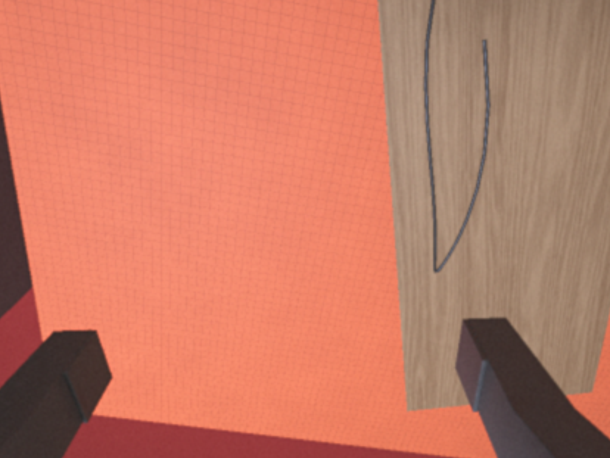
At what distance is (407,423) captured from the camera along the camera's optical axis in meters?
0.514

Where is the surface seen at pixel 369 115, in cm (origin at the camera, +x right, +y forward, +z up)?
(5.2, 35.9, 9.0)

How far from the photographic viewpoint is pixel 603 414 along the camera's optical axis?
0.499m

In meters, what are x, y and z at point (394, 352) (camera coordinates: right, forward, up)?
(0.098, 0.466, -0.135)

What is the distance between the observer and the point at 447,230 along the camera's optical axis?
0.400 metres

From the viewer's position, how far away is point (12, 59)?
1.149ft

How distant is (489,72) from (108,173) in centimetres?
32.2

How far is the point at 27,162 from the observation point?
1.265ft

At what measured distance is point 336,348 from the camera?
46.5 cm

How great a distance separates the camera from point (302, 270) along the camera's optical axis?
0.424 m

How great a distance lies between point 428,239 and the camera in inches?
15.92

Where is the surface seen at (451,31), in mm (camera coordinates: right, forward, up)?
(109, 330, 144)

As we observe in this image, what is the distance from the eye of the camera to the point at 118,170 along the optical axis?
38.6 centimetres
